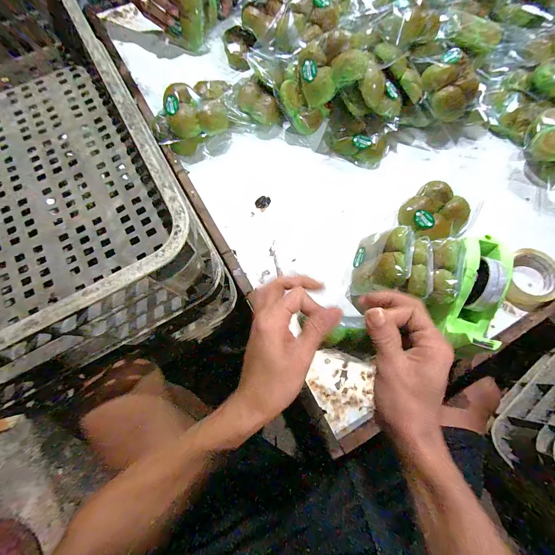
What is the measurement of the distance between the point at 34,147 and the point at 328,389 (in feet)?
2.134

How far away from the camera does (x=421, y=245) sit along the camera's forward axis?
1.359ft

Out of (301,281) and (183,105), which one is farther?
(183,105)

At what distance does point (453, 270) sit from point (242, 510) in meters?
0.438

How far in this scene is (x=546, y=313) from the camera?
0.470m

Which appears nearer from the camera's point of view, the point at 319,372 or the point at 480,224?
the point at 319,372

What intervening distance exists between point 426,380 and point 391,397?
1.25 inches

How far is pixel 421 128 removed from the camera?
1.864 ft

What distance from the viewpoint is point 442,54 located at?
20.87 inches

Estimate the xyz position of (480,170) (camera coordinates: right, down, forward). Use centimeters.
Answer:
(43.5, -23.0, 57.1)

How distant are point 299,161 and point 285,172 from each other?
4.4 cm

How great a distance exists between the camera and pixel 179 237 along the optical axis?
0.802 feet

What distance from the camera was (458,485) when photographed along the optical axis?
21.6 cm

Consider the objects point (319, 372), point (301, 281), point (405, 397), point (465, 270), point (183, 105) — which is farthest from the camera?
point (183, 105)

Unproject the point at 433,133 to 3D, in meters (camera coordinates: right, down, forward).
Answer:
(0.336, -0.310, 0.572)

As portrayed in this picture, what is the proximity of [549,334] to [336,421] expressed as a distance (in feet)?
2.234

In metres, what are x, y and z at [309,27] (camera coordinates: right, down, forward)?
(0.065, -0.512, 0.547)

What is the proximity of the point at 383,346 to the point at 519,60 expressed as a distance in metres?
0.785

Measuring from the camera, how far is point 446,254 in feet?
1.320

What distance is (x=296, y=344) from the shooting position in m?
0.233

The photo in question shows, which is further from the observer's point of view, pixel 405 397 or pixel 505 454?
pixel 505 454

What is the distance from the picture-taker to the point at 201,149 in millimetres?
560

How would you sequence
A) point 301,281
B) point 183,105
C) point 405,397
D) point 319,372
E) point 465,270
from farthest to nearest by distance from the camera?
point 183,105
point 319,372
point 465,270
point 301,281
point 405,397
